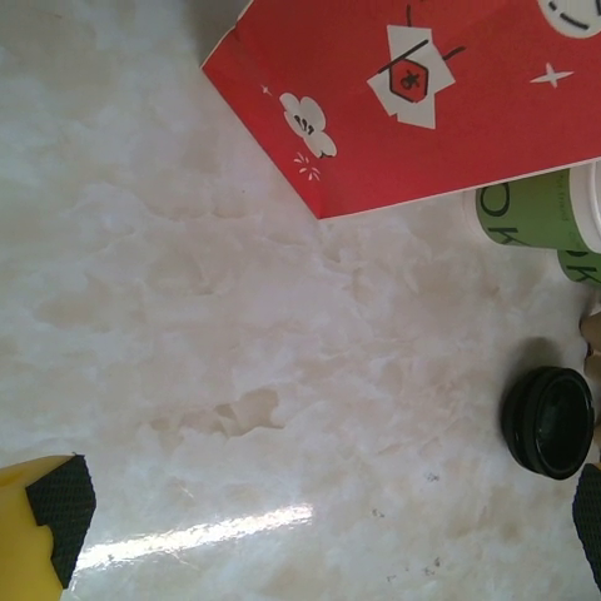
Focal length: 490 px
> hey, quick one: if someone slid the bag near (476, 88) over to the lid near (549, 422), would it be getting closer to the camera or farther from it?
Farther
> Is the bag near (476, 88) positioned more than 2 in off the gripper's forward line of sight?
Yep
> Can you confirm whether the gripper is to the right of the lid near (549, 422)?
Nope
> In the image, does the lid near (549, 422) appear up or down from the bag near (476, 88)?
Down
